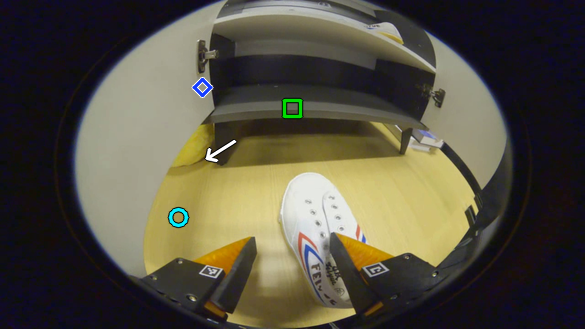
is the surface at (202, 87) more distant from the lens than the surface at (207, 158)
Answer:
No
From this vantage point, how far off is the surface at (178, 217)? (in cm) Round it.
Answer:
16 cm
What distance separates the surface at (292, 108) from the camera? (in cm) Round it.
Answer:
18 cm
